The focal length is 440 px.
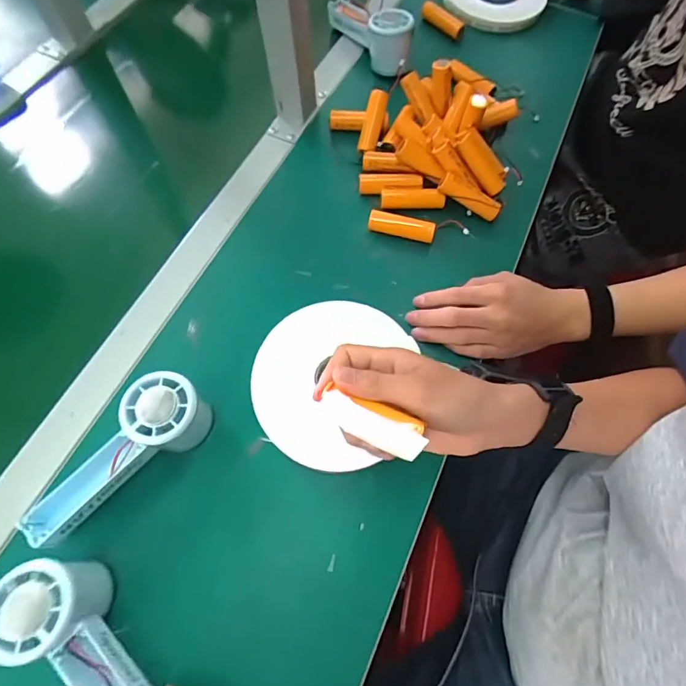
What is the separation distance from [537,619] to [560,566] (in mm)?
47

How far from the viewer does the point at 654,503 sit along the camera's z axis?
1.012 feet

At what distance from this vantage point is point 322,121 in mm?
539

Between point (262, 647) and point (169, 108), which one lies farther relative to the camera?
point (169, 108)

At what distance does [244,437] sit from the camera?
0.423m

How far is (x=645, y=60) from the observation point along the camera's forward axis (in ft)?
1.600

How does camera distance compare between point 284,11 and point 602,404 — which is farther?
point 284,11

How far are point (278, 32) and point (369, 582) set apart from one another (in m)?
0.541

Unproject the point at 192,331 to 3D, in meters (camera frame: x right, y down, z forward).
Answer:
(-0.146, -0.012, 0.444)

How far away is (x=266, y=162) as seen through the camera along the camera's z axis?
52.8 cm

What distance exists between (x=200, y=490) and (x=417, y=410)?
0.230 metres

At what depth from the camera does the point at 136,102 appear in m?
1.307

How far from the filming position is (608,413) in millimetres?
342

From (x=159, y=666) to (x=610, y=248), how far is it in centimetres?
72.0

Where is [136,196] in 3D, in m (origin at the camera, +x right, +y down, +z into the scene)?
(-0.402, -0.289, 0.878)

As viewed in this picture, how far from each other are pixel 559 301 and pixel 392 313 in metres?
0.163

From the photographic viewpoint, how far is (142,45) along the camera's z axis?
1.104 m

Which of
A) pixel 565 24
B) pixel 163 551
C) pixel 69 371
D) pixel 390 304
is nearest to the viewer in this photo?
pixel 163 551

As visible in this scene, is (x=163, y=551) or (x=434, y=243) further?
(x=434, y=243)

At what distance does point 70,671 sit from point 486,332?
0.400 metres

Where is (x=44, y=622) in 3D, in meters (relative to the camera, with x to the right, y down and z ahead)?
(-0.191, 0.179, 0.306)

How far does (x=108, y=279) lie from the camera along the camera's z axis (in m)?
1.017

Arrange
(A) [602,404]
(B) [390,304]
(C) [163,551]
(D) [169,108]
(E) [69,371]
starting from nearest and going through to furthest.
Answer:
(A) [602,404], (C) [163,551], (B) [390,304], (E) [69,371], (D) [169,108]
